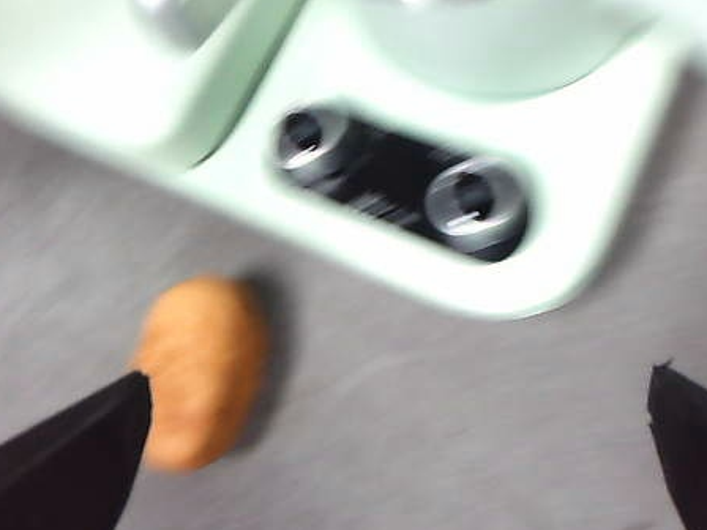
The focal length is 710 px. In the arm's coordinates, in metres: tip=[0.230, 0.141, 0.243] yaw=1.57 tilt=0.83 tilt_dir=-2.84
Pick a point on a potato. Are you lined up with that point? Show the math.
Potato: at (204, 369)
Going straight down, the gripper lands at: (547, 479)
Offset right in the image ≈ -0.147 m
Offset up in the image ≈ 0.045 m
Image right, in the arm's axes = (cos(yaw), sin(yaw)) = (cos(1.57), sin(1.57)) = (0.001, 1.000)
Image up, in the arm's axes = (-sin(yaw), cos(yaw)) = (-1.000, 0.001)
Move = offset right · image right + offset up · image up = -0.147 · (0.001, 1.000) + 0.045 · (-1.000, 0.001) = (-0.045, -0.147) m
New position = tip + move = (0.230, 0.141) + (-0.045, -0.147) = (0.185, -0.006) m
Length of the move = √((-0.045)² + (-0.147)²) = 0.154 m
Lined up (within 0.02 m)? 0.154 ≥ 0.02, so no
